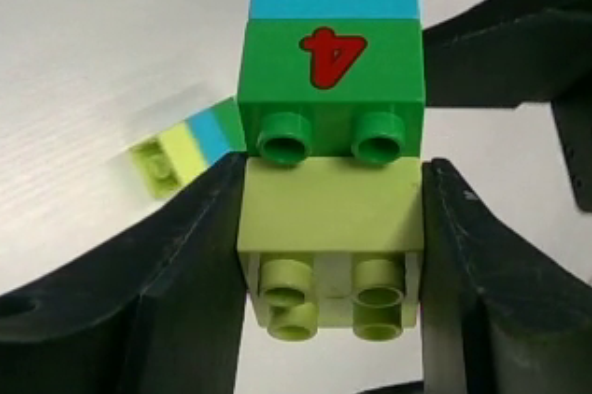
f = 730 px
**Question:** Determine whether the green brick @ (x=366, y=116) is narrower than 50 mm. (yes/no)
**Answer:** yes

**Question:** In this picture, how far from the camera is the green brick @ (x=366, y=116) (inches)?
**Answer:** 4.7 in

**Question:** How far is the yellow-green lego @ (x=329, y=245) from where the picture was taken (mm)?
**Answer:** 118 mm

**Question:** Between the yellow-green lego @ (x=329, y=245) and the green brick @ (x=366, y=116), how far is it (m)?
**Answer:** 0.022 m

